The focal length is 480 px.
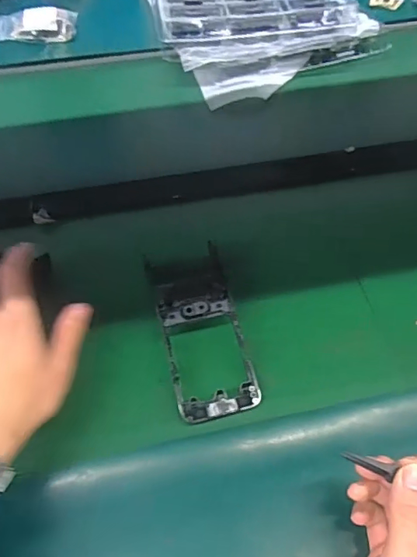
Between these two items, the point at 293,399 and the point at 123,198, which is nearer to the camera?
the point at 293,399

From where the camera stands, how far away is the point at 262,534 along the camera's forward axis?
1.205ft

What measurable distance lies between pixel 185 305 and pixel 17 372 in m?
0.16

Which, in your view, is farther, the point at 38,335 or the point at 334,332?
the point at 334,332

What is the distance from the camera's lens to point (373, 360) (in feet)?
1.45

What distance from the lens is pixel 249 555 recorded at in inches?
14.21

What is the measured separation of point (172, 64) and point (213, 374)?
1.770ft

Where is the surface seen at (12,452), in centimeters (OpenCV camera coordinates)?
(-13.5, 12.2, 33.3)

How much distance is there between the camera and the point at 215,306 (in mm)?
456

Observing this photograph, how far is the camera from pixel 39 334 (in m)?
0.38

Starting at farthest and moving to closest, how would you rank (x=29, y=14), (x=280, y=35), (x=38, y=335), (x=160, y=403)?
(x=29, y=14) → (x=280, y=35) → (x=160, y=403) → (x=38, y=335)

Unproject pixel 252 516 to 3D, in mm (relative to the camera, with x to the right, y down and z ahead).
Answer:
(36, 194, 374)

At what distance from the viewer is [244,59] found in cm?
75.3

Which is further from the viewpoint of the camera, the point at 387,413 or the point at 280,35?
the point at 280,35

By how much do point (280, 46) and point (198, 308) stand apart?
0.50m

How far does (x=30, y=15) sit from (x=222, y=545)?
0.84m

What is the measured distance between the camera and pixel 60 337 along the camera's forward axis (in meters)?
0.40

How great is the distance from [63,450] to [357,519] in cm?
23.7

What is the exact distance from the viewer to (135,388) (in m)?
0.43

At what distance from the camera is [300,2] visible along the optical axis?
775 mm

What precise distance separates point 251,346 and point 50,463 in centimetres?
20.0

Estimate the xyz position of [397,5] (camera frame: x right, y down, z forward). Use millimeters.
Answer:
(341, -484, 888)

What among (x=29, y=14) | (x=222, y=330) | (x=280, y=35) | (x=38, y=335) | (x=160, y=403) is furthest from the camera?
(x=29, y=14)
